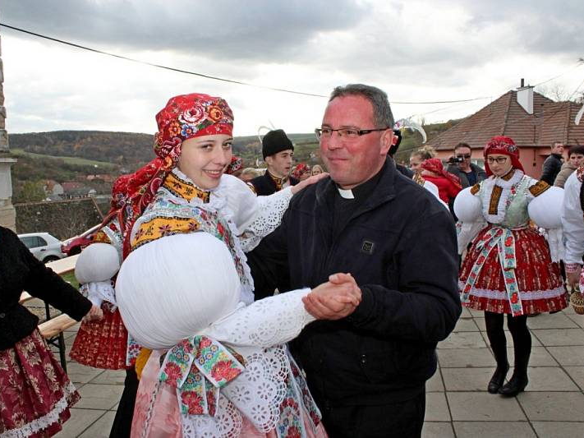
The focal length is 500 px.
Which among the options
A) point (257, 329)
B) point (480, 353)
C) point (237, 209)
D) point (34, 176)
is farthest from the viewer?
point (34, 176)

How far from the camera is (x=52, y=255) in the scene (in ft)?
54.0

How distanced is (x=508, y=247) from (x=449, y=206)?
3.12 metres

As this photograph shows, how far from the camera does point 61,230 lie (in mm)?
18481

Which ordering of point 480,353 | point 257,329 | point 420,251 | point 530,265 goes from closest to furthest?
point 257,329 < point 420,251 < point 530,265 < point 480,353

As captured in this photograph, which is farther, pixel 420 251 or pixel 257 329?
pixel 420 251

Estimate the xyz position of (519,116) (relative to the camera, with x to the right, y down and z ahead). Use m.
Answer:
(12.51, -5.65, 27.54)

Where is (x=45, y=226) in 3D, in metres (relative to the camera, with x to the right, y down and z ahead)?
(-8.91, 0.27, 17.73)

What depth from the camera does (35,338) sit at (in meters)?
3.18

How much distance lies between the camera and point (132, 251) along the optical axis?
1614mm

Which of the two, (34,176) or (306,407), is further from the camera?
(34,176)

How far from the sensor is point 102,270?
272cm

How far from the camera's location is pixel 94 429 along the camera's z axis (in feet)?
12.8

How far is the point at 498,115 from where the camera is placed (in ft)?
91.3

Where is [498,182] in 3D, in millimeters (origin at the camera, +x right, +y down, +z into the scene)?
(1797, -315, 4362)

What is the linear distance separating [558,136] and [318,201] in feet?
84.7

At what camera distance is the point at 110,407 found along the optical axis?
427 cm

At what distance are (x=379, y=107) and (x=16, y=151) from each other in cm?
3659

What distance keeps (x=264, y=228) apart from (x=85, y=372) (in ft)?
12.3

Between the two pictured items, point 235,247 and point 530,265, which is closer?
point 235,247

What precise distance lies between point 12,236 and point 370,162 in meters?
2.47

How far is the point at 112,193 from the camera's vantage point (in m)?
2.78

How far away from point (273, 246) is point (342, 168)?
20.5 inches
